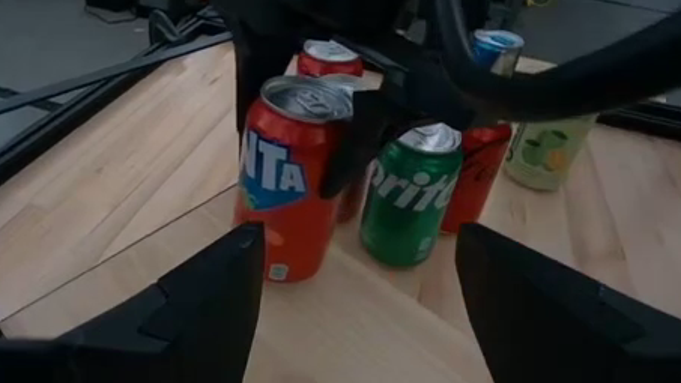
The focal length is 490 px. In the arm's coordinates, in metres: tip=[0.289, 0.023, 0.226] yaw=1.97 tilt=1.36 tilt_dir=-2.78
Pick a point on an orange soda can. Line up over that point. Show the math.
Orange soda can: at (286, 180)
Where the gripper would land: below the picture
Error right in the picture ≈ -0.018 m
Error up in the picture ≈ 0.145 m
Picture right, in the arm's axes = (cos(yaw), sin(yaw)) = (cos(1.97), sin(1.97)) = (-0.389, 0.921)
Picture up, in the arm's axes = (-sin(yaw), cos(yaw)) = (-0.921, -0.389)
Move = error right · picture right + error up · picture up = -0.018 · (-0.389, 0.921) + 0.145 · (-0.921, -0.389) = (-0.127, -0.073) m
Goal = tip + move = (0.289, 0.023) + (-0.127, -0.073) = (0.162, -0.050) m
Length of the move = √((-0.127)² + (-0.073)²) = 0.146 m
Lined up already (within 0.02 m)? 0.146 ≥ 0.02, so no
